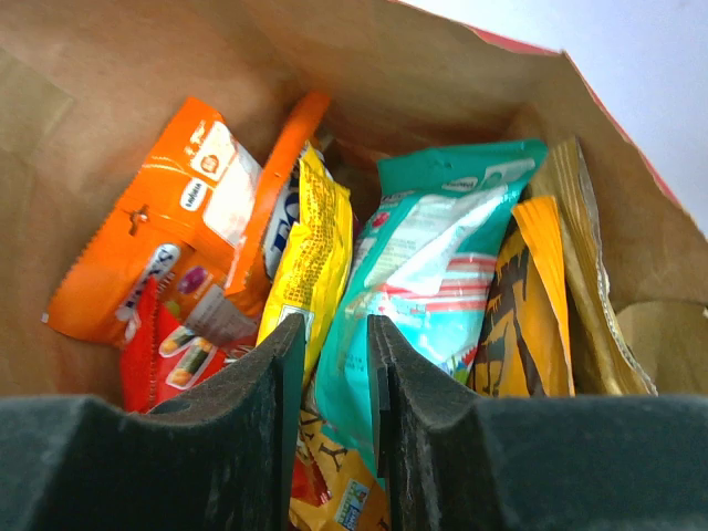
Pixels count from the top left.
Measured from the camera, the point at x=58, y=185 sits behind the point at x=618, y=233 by 5.4 cm.
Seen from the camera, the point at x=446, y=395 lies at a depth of 7.8 cm.
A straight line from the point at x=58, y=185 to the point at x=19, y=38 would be 5.9 cm long.
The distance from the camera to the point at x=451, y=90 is 17.4 cm.
